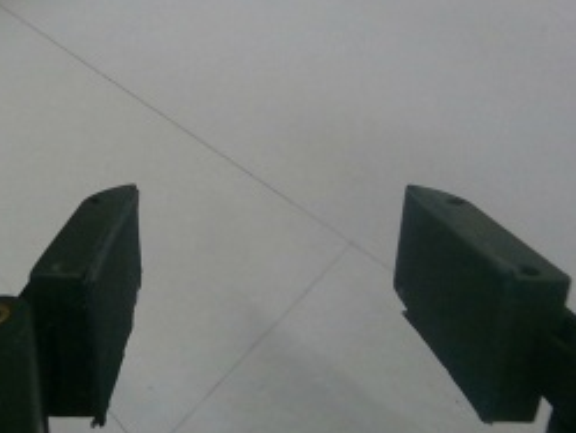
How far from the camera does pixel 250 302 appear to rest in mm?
164

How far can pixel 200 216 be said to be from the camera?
7.20 inches

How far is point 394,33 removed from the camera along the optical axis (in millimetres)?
236

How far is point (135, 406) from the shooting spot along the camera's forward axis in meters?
0.146

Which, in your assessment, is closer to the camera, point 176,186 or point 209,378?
point 209,378

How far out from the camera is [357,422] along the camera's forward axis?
5.64 inches

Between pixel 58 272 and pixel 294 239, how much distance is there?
0.114 meters

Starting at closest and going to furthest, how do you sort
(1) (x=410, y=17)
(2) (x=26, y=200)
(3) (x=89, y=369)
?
(3) (x=89, y=369) < (2) (x=26, y=200) < (1) (x=410, y=17)

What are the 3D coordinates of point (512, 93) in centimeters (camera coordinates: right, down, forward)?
(8.9, -4.9, 21.2)

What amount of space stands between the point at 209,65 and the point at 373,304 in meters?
0.133

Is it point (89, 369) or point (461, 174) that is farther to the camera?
point (461, 174)

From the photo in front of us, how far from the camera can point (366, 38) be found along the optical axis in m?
0.235

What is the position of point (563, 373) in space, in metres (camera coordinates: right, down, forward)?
(0.037, 0.021, 0.073)

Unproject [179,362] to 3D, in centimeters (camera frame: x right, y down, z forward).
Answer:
(-3.4, 4.5, 15.3)

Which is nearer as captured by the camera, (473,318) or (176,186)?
(473,318)

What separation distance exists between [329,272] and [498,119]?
94 mm

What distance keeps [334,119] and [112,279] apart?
0.147 m

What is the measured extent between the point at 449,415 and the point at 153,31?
0.211m

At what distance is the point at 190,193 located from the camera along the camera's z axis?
18.9cm

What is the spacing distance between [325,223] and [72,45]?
16.5 centimetres

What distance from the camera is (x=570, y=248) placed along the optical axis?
0.172 meters

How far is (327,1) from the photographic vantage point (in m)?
0.253

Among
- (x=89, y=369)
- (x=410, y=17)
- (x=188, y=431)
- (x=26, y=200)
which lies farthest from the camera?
(x=410, y=17)
